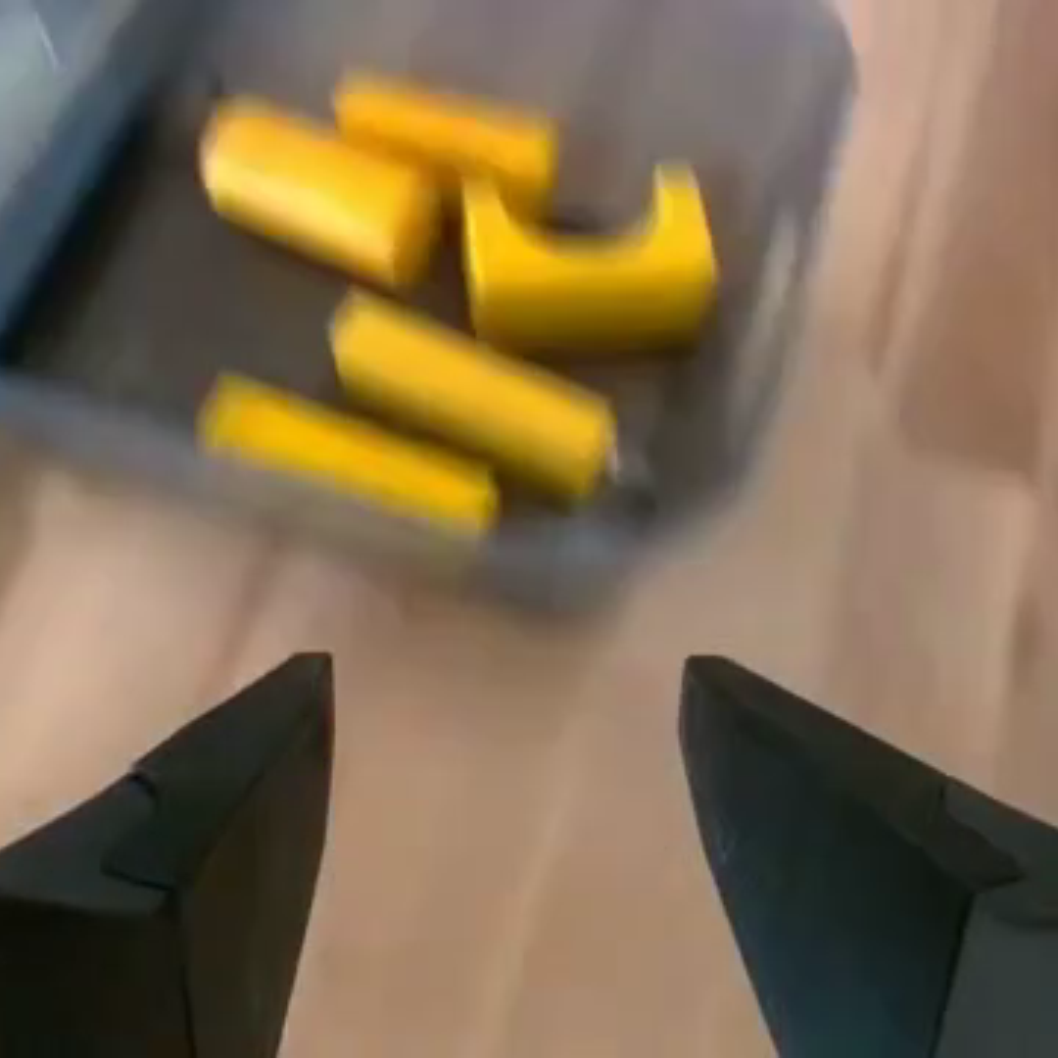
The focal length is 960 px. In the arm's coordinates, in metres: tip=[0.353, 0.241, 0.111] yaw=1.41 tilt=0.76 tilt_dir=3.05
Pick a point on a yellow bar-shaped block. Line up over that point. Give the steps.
Yellow bar-shaped block: pixel (327, 195)
Going straight down, the gripper lands at: (514, 829)
Gap right in the picture ≈ -0.046 m
Gap up in the picture ≈ 0.159 m
Picture right, in the arm's axes = (cos(yaw), sin(yaw)) = (cos(1.41), sin(1.41)) = (0.160, 0.987)
Picture up, in the arm's axes = (-sin(yaw), cos(yaw)) = (-0.987, 0.160)
Move = gap right × picture right + gap up × picture up = -0.046 × (0.160, 0.987) + 0.159 × (-0.987, 0.160) = (-0.164, -0.020) m
Target = tip + move = (0.353, 0.241) + (-0.164, -0.020) = (0.189, 0.221) m
Distance to move = √((-0.164)² + (-0.020)²) = 0.165 m
Lined up before moving (within 0.02 m)? 0.165 ≥ 0.02, so no
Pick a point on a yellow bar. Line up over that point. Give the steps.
Yellow bar: pixel (483, 142)
Going straight down, the gripper lands at: (514, 829)
Gap right in the picture ≈ -0.004 m
Gap up in the picture ≈ 0.172 m
Picture right, in the arm's axes = (cos(yaw), sin(yaw)) = (cos(1.41), sin(1.41)) = (0.160, 0.987)
Picture up, in the arm's axes = (-sin(yaw), cos(yaw)) = (-0.987, 0.160)
Move = gap right × picture right + gap up × picture up = -0.004 × (0.160, 0.987) + 0.172 × (-0.987, 0.160) = (-0.170, 0.024) m
Target = tip + move = (0.353, 0.241) + (-0.170, 0.024) = (0.183, 0.265) m
Distance to move = √((-0.170)² + 0.024²) = 0.172 m
Lined up before moving (within 0.02 m)? 0.172 ≥ 0.02, so no
